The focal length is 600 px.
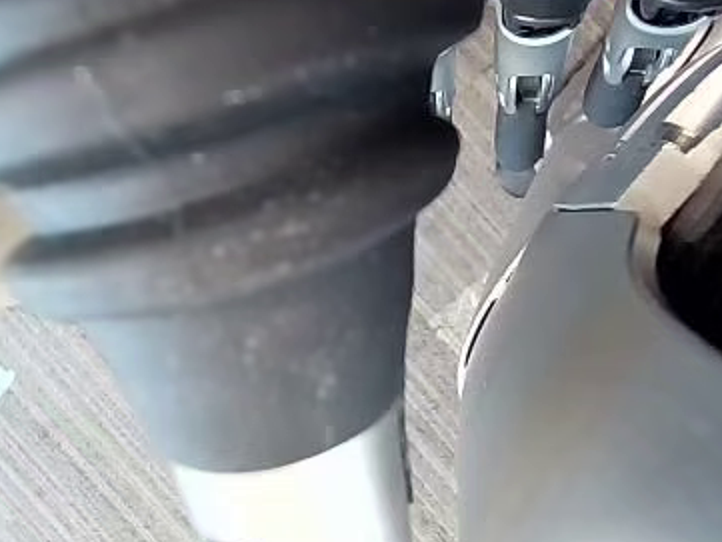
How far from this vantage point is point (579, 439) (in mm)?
99

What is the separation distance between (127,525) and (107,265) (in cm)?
86.5

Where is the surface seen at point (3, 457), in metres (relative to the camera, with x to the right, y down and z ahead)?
(-0.486, 0.253, 0.801)

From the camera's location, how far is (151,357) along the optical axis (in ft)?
0.20

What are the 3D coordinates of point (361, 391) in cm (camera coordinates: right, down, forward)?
(0.0, 1.3, 6.7)

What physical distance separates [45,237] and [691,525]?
0.281ft

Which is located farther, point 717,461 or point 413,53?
point 717,461

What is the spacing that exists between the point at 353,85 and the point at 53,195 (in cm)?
2.8

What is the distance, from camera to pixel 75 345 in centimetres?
72.6

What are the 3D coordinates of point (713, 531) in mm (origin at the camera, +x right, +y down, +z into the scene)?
(45, 34, 79)

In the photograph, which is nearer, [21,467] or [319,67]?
[319,67]

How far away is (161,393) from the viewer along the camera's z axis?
6.3cm

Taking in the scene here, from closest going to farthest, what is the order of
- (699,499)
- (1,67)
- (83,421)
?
(1,67) → (699,499) → (83,421)

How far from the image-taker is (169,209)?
0.05 meters

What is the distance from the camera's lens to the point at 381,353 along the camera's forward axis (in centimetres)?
6.8

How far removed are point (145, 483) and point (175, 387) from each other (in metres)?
0.80

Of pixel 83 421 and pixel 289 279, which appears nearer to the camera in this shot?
pixel 289 279

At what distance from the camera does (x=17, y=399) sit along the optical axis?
2.519 feet

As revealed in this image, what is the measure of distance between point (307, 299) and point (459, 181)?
542mm

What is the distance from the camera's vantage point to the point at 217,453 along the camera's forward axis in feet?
0.21

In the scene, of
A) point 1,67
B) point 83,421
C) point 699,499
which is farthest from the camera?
point 83,421

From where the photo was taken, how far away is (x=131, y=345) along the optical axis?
59 millimetres
